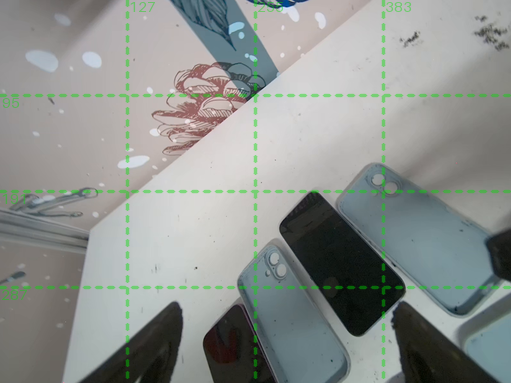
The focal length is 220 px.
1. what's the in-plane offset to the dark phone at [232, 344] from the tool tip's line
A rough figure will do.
Left: 6 centimeters; down: 18 centimeters.
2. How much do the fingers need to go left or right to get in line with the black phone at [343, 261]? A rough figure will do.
Right: 7 centimeters.
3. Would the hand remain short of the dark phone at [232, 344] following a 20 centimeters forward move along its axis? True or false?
False.
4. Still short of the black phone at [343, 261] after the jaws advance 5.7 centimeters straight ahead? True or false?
True.
